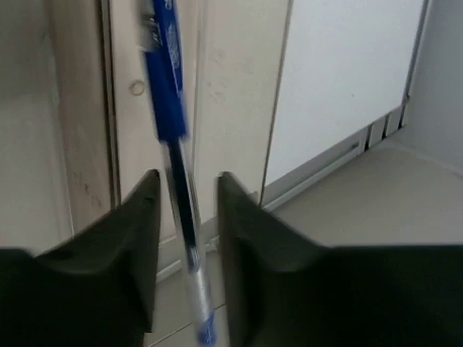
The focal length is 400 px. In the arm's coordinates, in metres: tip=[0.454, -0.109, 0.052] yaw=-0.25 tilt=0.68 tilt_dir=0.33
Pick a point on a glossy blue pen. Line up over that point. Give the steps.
Glossy blue pen: at (168, 79)
Spot straight below the gripper: (114, 114)
Error right in the picture: about -0.013 m, after correcting for the viewing angle (in raw pixels, the point is right of the landing spot)
Error up in the picture: about 0.048 m
Picture right, in the arm's axes = (cos(yaw), sin(yaw)) = (cos(-0.25), sin(-0.25)) = (0.969, -0.247)
Picture up, in the arm's axes = (-sin(yaw), cos(yaw)) = (0.247, 0.969)
Move = error right * picture right + error up * picture up = -0.013 * (0.969, -0.247) + 0.048 * (0.247, 0.969) = (-0.001, 0.050) m
Goal = tip + move = (0.454, -0.109) + (-0.001, 0.050) = (0.453, -0.059) m
Length of the move = sqrt((-0.001)^2 + 0.050^2) = 0.050 m
Lined up to begin with (within 0.02 m)? 0.050 >= 0.02, so no
